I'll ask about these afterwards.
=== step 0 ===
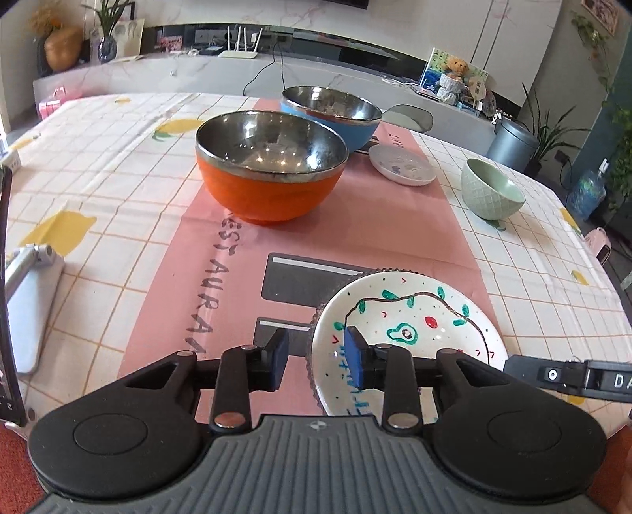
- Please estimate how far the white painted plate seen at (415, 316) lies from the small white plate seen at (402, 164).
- approx. 26.0 cm
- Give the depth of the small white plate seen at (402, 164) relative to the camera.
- approx. 38.4 cm
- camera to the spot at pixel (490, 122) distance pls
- approx. 134.8 cm
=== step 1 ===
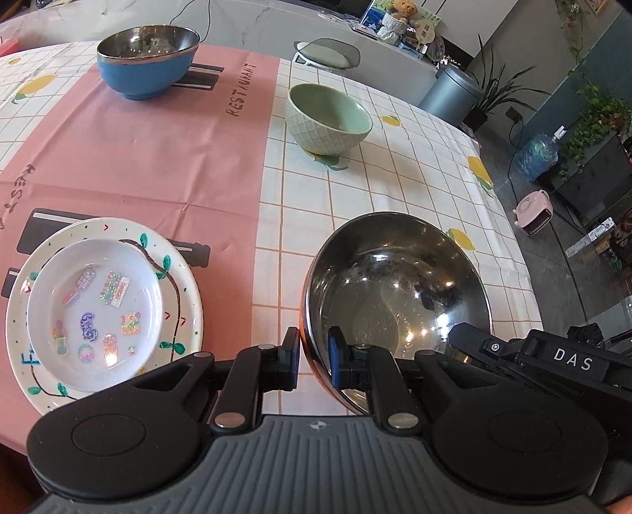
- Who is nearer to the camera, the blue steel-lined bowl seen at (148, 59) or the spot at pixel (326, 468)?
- the spot at pixel (326, 468)
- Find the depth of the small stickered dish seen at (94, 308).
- approx. 14.3 cm
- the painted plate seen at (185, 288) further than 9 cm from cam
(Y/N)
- Y
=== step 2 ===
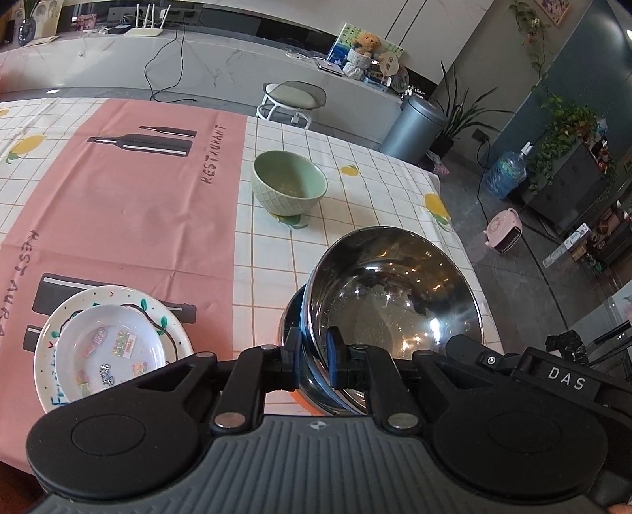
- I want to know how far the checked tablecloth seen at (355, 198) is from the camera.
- approx. 46.0 cm
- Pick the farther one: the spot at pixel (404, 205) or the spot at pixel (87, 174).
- the spot at pixel (404, 205)
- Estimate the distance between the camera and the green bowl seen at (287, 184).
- approx. 38.9 cm
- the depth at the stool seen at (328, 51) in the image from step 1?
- approx. 97.1 cm
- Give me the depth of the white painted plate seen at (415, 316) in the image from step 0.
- approx. 19.9 cm
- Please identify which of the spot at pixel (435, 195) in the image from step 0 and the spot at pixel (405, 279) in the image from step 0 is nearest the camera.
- the spot at pixel (405, 279) in the image from step 0
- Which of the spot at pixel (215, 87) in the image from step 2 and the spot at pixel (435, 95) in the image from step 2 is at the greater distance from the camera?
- the spot at pixel (435, 95) in the image from step 2
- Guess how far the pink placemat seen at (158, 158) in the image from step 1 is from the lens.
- approx. 23.2 cm
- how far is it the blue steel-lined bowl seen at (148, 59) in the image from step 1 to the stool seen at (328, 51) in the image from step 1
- approx. 103.5 cm
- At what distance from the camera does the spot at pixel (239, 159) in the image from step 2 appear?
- approx. 40.8 cm
